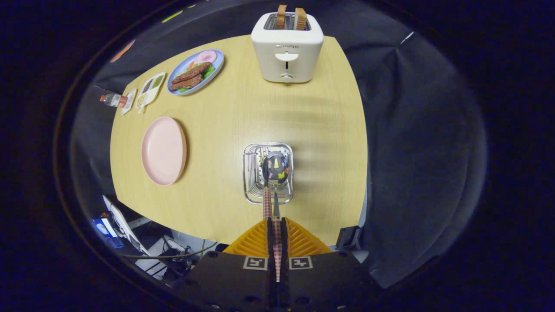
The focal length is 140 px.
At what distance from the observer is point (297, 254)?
0.235 ft

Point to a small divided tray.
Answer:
(150, 88)

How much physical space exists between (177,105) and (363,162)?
1.796 feet

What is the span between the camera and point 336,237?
0.29 metres

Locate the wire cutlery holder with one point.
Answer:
[251, 173]

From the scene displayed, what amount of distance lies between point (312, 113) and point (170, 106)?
42.5 centimetres

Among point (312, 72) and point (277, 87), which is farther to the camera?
point (277, 87)

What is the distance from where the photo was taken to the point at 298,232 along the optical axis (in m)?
0.11

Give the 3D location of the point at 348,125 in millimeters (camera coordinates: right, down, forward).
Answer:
(168, -84, 297)

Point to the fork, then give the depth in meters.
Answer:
(267,204), 0.167 meters

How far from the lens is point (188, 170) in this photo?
1.043 feet

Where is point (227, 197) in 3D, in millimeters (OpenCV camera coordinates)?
(-122, 114, 314)

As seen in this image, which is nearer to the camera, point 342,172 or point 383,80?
point 342,172

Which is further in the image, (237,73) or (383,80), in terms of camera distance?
(383,80)

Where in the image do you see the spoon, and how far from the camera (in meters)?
(275,167), 0.192 meters

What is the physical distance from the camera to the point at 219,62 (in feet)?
0.95

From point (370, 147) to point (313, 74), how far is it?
0.72 m

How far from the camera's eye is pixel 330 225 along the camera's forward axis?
0.29m

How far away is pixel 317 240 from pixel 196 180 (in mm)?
334

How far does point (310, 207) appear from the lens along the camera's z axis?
0.30m

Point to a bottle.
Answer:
(114, 99)

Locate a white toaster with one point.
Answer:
[287,51]

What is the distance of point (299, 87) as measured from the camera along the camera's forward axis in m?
0.30
